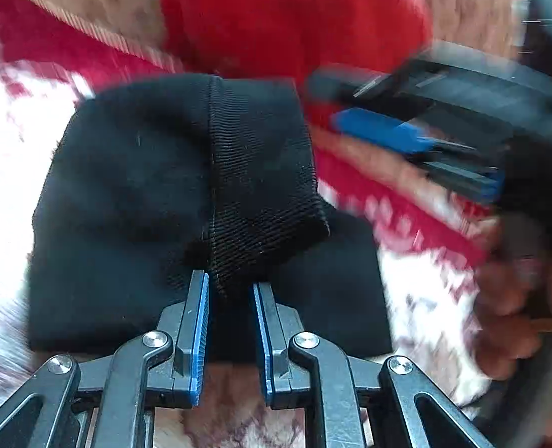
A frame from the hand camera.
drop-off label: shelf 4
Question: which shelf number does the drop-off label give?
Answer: The label gives shelf 4.

Question: I need to know which of the spot at pixel (x=401, y=369) and the spot at pixel (x=139, y=282) is farther from the camera.
Answer: The spot at pixel (x=139, y=282), it's more distant.

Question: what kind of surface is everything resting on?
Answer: A patterned fabric cover

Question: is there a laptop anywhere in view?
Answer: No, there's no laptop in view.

Question: Please tell me the depth of the point at (x=182, y=192) as seen from the camera. Roughly is fine.
Answer: Depth: 140mm.

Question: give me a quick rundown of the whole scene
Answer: A folded piece of dark cloth with a ribbed band lies on a red and pale patterned fabric, with the gripper's two jaws right in front of it. On the right, a blurry hand is near a dark device with blue parts, and there's something red at the back.

Question: If you stretched a string from the spot at pixel (x=218, y=389) straight to the point at (x=182, y=192), how long would it be? Roughly is fine.
Answer: ~123mm

